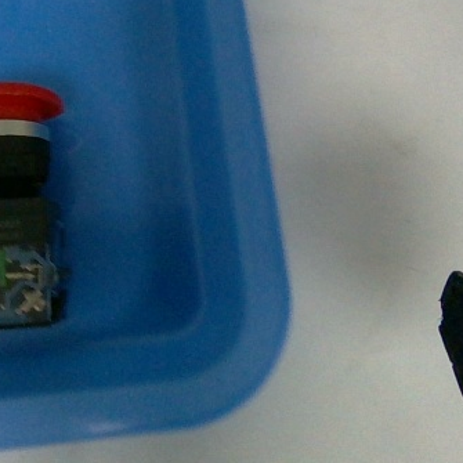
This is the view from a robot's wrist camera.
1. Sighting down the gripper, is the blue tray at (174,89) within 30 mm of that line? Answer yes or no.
Yes.
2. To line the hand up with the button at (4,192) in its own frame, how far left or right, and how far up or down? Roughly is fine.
57 mm left; 28 mm down.
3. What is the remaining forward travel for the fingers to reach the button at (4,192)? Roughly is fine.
66 mm.
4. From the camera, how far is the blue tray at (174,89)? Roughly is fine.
214 mm.
